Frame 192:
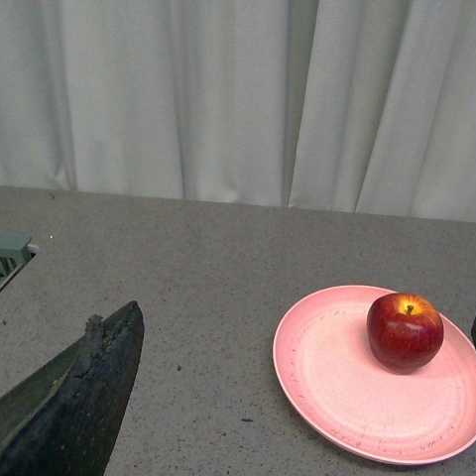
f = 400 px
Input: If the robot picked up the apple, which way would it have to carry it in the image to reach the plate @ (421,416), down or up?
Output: Down
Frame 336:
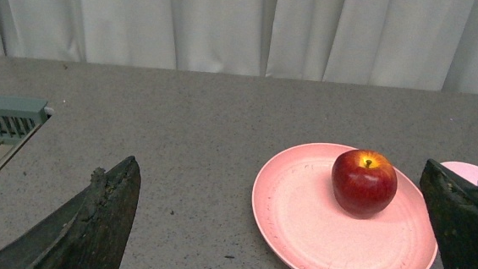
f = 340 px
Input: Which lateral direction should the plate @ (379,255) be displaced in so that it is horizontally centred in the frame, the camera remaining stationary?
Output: Left
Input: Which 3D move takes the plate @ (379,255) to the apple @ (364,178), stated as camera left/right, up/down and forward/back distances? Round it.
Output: Left 2 centimetres, up 9 centimetres and forward 1 centimetre
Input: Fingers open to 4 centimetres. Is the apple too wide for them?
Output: Yes
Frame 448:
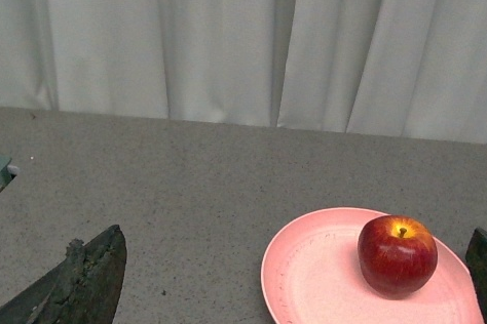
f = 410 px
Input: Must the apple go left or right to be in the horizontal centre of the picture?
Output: Left
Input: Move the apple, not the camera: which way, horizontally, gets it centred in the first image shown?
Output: Left
